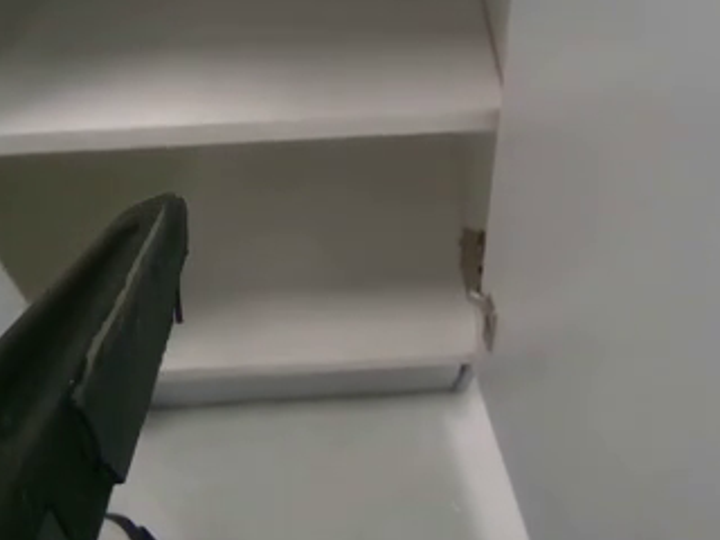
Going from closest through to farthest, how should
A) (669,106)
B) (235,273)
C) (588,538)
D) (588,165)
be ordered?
1. (669,106)
2. (588,165)
3. (588,538)
4. (235,273)

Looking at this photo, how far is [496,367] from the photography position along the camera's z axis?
1.962ft

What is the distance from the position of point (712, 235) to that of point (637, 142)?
0.056 m

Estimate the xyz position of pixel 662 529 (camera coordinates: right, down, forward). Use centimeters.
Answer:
(13.0, 11.2, 31.1)

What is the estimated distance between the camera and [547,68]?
1.174 feet

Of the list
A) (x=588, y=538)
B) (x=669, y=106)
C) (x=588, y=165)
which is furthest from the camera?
(x=588, y=538)

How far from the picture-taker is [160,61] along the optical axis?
0.513m

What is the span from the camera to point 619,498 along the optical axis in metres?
0.358

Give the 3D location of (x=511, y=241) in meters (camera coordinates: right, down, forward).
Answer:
(0.104, -0.020, 0.494)

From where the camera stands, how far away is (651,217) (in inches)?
10.60

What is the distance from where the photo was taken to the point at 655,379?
291 millimetres

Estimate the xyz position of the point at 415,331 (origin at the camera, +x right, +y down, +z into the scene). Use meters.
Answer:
(0.053, 0.056, 0.686)

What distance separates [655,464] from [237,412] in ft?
1.744

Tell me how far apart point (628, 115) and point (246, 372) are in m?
0.484

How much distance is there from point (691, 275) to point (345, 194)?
0.552 meters

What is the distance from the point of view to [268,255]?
0.742 m

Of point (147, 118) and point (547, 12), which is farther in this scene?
point (147, 118)

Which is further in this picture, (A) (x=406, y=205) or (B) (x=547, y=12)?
(A) (x=406, y=205)

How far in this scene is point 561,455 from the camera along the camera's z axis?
0.451 metres

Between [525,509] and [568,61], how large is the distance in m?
0.376

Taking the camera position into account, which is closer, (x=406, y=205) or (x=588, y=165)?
(x=588, y=165)

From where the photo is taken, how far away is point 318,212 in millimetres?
766

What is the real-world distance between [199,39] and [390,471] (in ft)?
1.426
